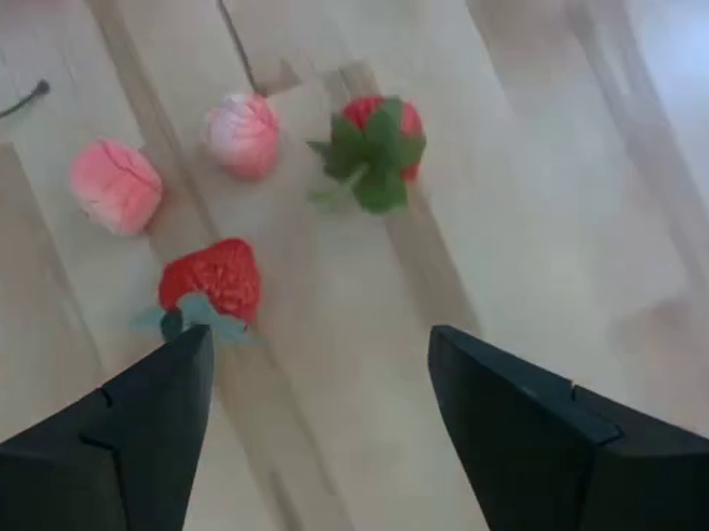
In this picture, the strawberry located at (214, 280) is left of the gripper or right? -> To grasp the strawberry located at (214, 280), the jaws have to slide left.
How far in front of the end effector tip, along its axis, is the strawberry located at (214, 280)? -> Moving straight along its axis, the tool tip reaches the level of the strawberry located at (214, 280) after 4.3 centimetres.
